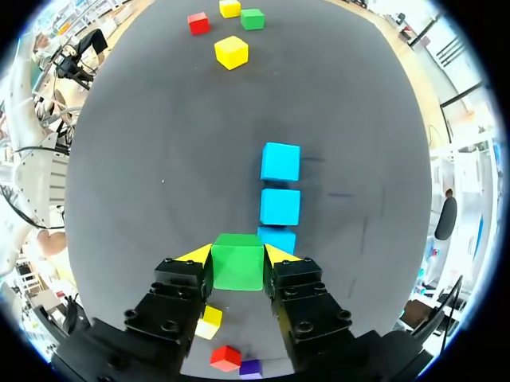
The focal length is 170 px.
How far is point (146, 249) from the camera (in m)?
0.162
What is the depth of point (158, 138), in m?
0.169
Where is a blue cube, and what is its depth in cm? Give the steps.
Location: (280, 158)
Edges: (262, 160), (299, 163)
Span in pixels = √((299 − 262)² + (163 − 160)²) = 37 px
Actual span ≈ 3.2 cm
Depth = focal length × actual span / span in pixels = 170 × 3.2 / 37 = 14.7 cm
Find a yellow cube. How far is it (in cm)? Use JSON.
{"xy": [231, 49], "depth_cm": 14.5}
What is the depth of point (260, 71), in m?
0.174
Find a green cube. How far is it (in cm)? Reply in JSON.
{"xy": [237, 252], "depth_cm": 9.0}
